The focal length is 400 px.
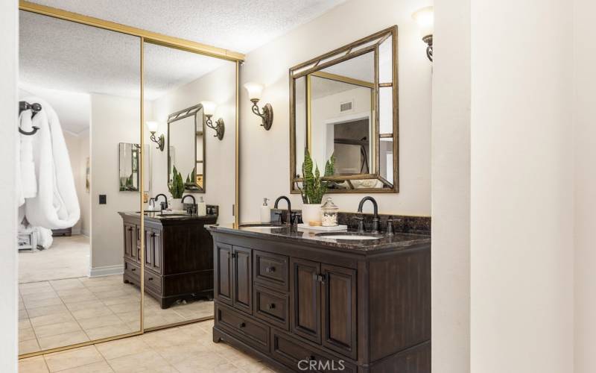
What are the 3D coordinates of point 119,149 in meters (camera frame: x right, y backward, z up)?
(-1.46, -3.27, 0.30)

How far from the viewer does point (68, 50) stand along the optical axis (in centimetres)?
309

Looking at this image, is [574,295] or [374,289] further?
[374,289]

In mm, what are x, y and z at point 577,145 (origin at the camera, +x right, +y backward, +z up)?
(666, -950, 97)

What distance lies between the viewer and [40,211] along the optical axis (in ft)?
9.03

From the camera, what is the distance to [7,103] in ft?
1.35

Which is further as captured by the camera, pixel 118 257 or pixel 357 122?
pixel 118 257

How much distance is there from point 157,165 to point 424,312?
2.44 metres

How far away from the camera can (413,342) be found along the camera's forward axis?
2137 mm

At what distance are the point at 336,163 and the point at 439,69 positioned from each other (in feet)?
6.08

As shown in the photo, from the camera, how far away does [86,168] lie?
10.1ft

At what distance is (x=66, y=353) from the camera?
2.87m

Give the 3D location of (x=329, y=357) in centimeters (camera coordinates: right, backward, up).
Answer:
(16, -207, -89)

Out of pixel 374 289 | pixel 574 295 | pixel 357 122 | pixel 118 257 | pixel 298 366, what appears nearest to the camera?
pixel 574 295

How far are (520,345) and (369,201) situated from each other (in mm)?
1742

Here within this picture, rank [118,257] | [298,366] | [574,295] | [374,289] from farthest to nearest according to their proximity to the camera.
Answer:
[118,257]
[298,366]
[374,289]
[574,295]

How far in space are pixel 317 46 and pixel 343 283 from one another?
6.42 ft

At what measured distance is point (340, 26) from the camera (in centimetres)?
292

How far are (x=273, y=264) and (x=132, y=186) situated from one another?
61.7 inches

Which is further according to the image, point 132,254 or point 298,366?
point 132,254

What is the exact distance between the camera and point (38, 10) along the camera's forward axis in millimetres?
2904

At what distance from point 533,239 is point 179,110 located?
3.21 meters

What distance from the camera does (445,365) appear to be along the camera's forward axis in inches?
41.1
